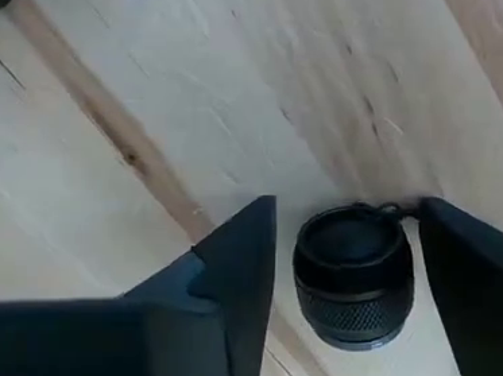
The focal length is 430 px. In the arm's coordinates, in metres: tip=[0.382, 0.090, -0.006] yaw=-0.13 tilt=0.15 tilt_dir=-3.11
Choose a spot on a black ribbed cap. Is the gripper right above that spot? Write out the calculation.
Black ribbed cap: at (351, 279)
Going straight down, the gripper lands at: (359, 198)
Offset right in the image ≈ 0.000 m
Offset up in the image ≈ -0.012 m
Image right, in the arm's axes = (cos(yaw), sin(yaw)) = (cos(-0.13), sin(-0.13)) = (0.992, -0.130)
Image up, in the arm's axes = (-sin(yaw), cos(yaw)) = (0.130, 0.992)
Move = offset right * image right + offset up * image up = 0.000 * (0.992, -0.130) + (-0.012) * (0.130, 0.992) = (-0.002, -0.012) m
Goal = tip + move = (0.382, 0.090) + (-0.002, -0.012) = (0.380, 0.078) m
Distance to move = sqrt((-0.002)^2 + (-0.012)^2) = 0.012 m
Lined up (within 0.02 m)? 0.012 < 0.02, so yes
